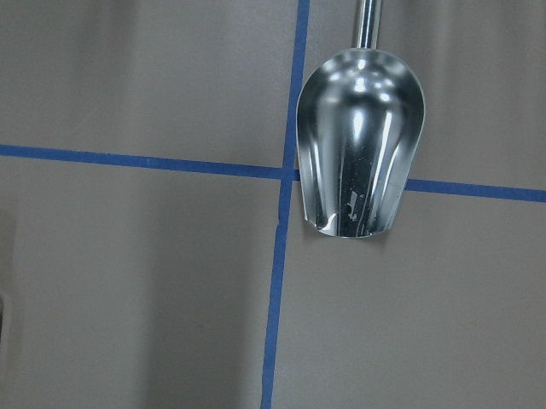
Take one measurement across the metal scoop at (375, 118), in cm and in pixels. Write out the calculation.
True size ~ 9.5 cm
Opposite edges: (296, 118), (423, 118)
Size in pixels = 423 - 296 = 127 px
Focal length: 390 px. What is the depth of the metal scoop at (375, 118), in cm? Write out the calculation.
Depth = focal length * true size / size in pixels = 390 * 9.5 / 127 = 29.2 cm
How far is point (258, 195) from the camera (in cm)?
34.2
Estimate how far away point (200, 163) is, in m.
0.346
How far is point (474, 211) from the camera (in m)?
0.331
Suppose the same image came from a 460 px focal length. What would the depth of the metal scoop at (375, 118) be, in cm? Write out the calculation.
Depth = focal length * true size / size in pixels = 460 * 9.5 / 127 = 34.4 cm
